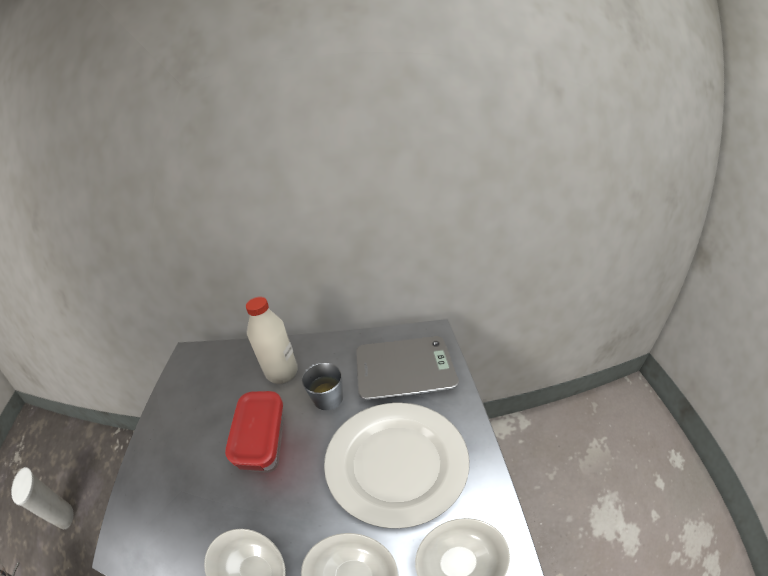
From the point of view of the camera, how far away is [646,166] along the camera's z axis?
71.8cm

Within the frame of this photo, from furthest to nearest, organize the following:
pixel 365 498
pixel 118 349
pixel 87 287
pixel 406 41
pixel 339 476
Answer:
pixel 118 349 → pixel 87 287 → pixel 406 41 → pixel 339 476 → pixel 365 498

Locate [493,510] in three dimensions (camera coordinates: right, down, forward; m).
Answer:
(0.184, 0.374, 0.385)

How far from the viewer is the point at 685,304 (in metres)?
1.050

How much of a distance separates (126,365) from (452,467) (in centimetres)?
136.0

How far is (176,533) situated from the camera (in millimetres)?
324

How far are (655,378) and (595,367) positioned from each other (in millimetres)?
577

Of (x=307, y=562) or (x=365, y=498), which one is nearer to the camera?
(x=307, y=562)

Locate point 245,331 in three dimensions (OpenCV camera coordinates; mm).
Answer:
(-457, 144, 914)

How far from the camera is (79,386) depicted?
3.365ft

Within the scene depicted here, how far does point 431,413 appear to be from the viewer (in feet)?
1.820

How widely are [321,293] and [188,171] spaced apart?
1.690 feet

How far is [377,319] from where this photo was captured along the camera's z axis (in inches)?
36.95

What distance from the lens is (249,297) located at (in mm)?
848

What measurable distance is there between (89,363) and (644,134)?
2.523 m

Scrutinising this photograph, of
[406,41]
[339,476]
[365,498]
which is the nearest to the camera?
[365,498]

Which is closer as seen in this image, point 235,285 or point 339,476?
point 339,476

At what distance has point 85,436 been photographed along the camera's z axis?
110.3 cm

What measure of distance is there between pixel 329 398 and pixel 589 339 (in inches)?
47.13

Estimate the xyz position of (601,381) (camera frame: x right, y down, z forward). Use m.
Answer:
(1.261, 0.542, 1.367)

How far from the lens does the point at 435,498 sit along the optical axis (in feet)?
1.333

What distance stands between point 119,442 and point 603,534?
2568mm

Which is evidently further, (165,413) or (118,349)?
(118,349)
